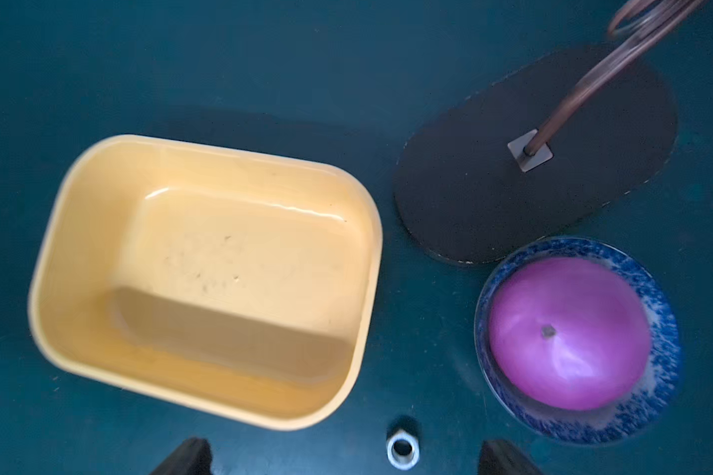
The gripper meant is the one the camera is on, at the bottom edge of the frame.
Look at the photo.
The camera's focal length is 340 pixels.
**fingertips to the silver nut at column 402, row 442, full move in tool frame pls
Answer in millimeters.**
50 mm right / 140 mm down / 114 mm forward.

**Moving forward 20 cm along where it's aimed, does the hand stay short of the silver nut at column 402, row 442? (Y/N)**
N.

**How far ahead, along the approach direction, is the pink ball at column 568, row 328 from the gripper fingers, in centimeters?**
8.9 cm.

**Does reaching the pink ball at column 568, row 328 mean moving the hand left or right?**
Right.

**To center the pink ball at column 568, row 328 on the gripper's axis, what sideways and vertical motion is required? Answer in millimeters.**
126 mm right / 21 mm down.

